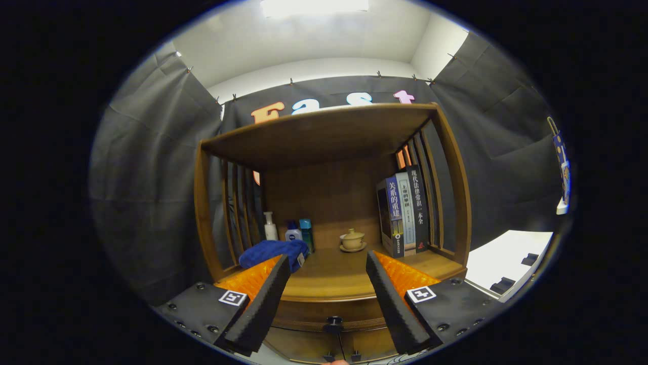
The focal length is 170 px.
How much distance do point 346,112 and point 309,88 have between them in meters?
1.547

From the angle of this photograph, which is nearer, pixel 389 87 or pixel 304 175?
pixel 304 175

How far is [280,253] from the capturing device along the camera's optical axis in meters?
0.383

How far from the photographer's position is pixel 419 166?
42.4 centimetres

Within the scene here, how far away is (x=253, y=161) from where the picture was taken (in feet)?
1.742

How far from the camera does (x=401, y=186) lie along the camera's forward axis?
1.317 feet

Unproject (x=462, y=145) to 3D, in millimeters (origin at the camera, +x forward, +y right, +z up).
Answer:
(1068, 1201, 450)

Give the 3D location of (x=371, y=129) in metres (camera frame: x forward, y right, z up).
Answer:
(0.402, 0.113, 0.182)

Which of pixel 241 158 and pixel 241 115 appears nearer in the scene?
pixel 241 158

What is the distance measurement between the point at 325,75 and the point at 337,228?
79.98 inches

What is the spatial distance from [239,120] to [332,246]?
1.701 metres

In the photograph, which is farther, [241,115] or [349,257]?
[241,115]

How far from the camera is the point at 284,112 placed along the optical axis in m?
1.424

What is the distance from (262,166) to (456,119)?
172.5cm

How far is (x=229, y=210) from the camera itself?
41.9 centimetres

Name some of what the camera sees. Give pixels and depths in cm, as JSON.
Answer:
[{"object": "saucer", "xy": [355, 250], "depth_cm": 49.6}, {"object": "crumpled blue cloth", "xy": [274, 251], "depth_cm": 39.0}, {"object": "wooden counter", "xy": [327, 284], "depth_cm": 28.8}]

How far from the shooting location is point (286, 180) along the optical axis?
25.77 inches

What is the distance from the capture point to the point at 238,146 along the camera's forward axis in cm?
40.3
